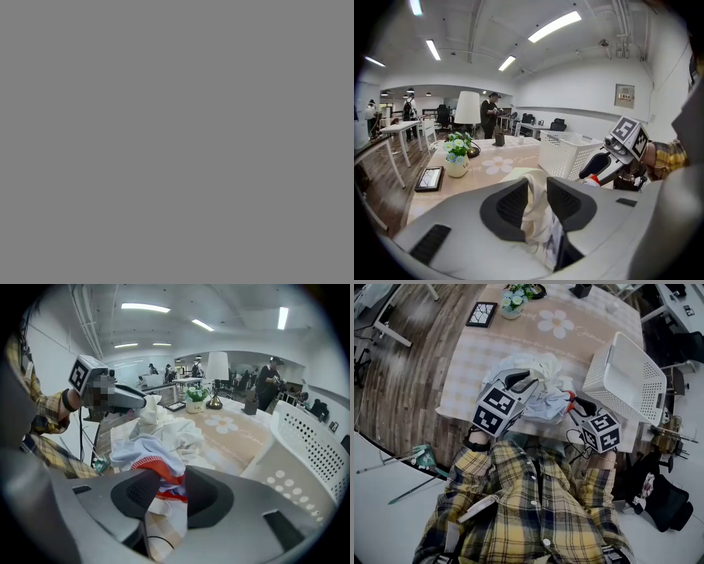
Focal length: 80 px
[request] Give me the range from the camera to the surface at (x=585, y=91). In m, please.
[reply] 1.84
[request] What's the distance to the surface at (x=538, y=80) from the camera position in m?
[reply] 3.01
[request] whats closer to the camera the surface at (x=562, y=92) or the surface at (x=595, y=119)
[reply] surface at (x=595, y=119)
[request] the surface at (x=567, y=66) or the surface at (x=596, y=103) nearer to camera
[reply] surface at (x=596, y=103)
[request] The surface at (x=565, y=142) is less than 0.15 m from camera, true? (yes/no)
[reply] no
